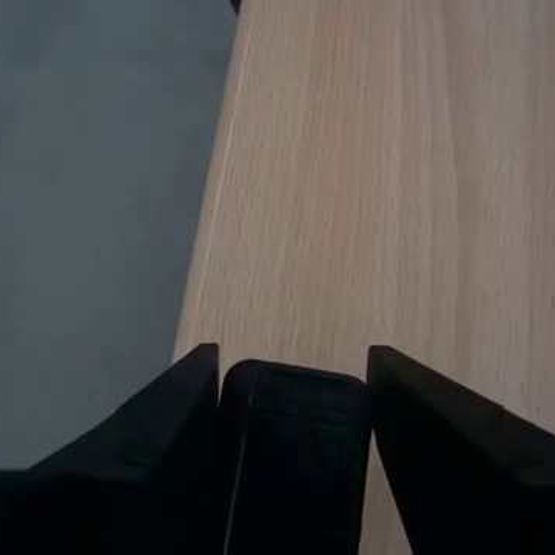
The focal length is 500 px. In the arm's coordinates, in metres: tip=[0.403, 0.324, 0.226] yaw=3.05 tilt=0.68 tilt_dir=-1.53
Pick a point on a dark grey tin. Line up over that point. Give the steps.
Dark grey tin: at (293, 449)
Spot straight below the gripper: (297, 368)
Offset right in the image ≈ 0.000 m
Offset up in the image ≈ -0.017 m
Image right, in the arm's axes = (cos(yaw), sin(yaw)) = (cos(3.05), sin(3.05)) = (-0.996, 0.091)
Image up, in the arm's axes = (-sin(yaw), cos(yaw)) = (-0.091, -0.996)
Move = offset right · image right + offset up · image up = 0.000 · (-0.996, 0.091) + (-0.017) · (-0.091, -0.996) = (0.002, 0.017) m
New position = tip + move = (0.403, 0.324) + (0.002, 0.017) = (0.405, 0.341) m
Distance to move = √(0.002² + 0.017²) = 0.017 m
Lined up before moving (within 0.02 m)? 0.017 < 0.02, so yes
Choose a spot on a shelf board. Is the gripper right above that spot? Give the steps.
Shelf board: at (449, 218)
Spot straight below the gripper: (297, 368)
Offset right in the image ≈ 0.055 m
Offset up in the image ≈ 0.062 m
Image right, in the arm's axes = (cos(yaw), sin(yaw)) = (cos(3.05), sin(3.05)) = (-0.996, 0.091)
Image up, in the arm's axes = (-sin(yaw), cos(yaw)) = (-0.091, -0.996)
Move = offset right · image right + offset up · image up = 0.055 · (-0.996, 0.091) + 0.062 · (-0.091, -0.996) = (-0.060, -0.057) m
New position = tip + move = (0.403, 0.324) + (-0.060, -0.057) = (0.343, 0.267) m
Distance to move = √((-0.060)² + (-0.057)²) = 0.083 m
Lined up (within 0.02 m)? 0.083 ≥ 0.02, so no
